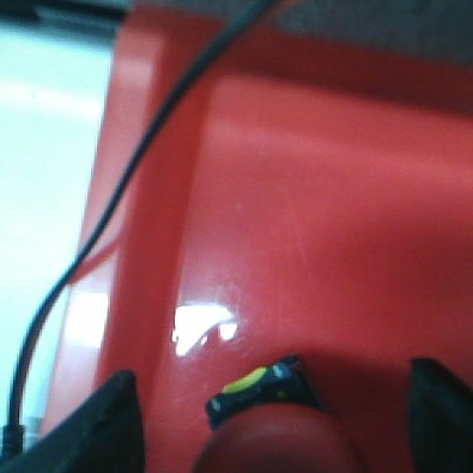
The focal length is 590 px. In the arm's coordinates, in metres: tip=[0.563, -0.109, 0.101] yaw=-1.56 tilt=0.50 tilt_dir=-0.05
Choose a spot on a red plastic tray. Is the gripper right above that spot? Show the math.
Red plastic tray: at (353, 210)
Going straight down, the gripper lands at: (284, 412)
Offset right in the image ≈ 0.028 m
Offset up in the image ≈ 0.055 m
Image right, in the arm's axes = (cos(yaw), sin(yaw)) = (cos(-1.56), sin(-1.56)) = (0.011, -1.000)
Image up, in the arm's axes = (-sin(yaw), cos(yaw)) = (1.000, 0.011)
Move = offset right * image right + offset up * image up = 0.028 * (0.011, -1.000) + 0.055 * (1.000, 0.011) = (0.055, -0.027) m
Goal = tip + move = (0.563, -0.109) + (0.055, -0.027) = (0.618, -0.136) m
Distance to move = sqrt(0.055^2 + (-0.027)^2) = 0.061 m
Lined up (within 0.02 m)? 0.061 >= 0.02, so no
